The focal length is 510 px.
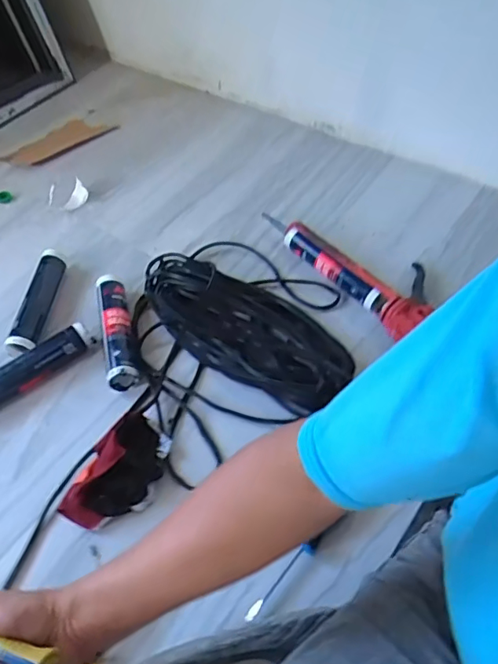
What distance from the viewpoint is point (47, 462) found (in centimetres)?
71.4

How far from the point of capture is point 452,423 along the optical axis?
0.26 metres

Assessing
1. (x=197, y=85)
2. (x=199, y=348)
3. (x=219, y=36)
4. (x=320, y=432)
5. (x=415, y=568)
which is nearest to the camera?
(x=320, y=432)

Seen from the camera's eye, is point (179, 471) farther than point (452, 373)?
Yes

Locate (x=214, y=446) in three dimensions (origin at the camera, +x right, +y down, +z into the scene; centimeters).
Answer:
(-4.8, 16.3, 71.7)

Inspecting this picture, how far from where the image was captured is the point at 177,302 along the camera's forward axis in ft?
2.77

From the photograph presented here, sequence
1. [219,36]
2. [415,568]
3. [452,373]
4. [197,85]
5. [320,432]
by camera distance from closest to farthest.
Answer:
[452,373] < [320,432] < [415,568] < [219,36] < [197,85]

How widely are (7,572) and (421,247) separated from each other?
910 millimetres

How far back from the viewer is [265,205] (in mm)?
1018

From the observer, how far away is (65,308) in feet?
2.93

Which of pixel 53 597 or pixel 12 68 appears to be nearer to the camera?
pixel 53 597

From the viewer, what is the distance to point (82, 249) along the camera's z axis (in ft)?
3.46

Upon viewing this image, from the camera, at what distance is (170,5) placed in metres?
1.13

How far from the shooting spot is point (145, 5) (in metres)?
1.20

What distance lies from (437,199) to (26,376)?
2.765 feet

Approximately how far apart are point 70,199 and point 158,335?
430mm

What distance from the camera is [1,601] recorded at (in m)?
0.40

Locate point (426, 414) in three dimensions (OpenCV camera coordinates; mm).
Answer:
(96, 44, 273)

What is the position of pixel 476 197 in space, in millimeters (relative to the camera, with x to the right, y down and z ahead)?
(462, -274, 1026)

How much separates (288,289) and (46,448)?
1.520ft

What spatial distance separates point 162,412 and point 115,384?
9.0 cm

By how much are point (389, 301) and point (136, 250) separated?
1.633ft

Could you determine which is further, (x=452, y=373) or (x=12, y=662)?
(x=12, y=662)
